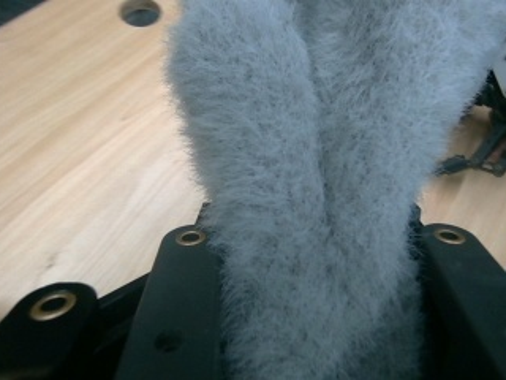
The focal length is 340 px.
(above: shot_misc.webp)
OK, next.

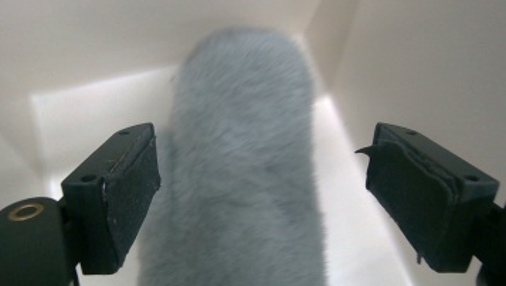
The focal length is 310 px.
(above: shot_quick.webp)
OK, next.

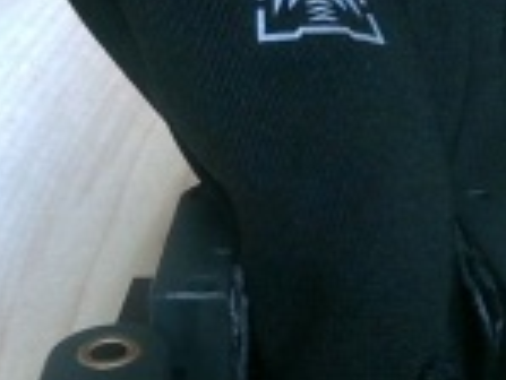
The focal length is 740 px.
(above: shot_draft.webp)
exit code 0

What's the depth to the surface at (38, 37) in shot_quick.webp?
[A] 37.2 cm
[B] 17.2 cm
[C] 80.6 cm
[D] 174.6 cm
B
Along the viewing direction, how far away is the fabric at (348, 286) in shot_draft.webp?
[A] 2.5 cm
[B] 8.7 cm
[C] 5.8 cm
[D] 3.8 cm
B
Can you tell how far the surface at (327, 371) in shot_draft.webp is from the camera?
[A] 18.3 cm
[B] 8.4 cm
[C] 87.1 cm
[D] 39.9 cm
B
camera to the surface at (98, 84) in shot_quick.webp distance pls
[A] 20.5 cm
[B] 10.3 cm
A
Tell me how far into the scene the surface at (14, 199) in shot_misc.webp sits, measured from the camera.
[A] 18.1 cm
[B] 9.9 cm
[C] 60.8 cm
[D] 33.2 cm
D
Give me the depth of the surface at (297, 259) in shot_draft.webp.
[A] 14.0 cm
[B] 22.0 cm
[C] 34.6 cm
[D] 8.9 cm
D
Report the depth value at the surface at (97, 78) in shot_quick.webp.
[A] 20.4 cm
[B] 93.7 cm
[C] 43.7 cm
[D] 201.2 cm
A
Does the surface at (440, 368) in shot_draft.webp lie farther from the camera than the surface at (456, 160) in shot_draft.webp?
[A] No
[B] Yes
A
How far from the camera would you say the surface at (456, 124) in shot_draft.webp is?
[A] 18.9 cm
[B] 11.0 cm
B
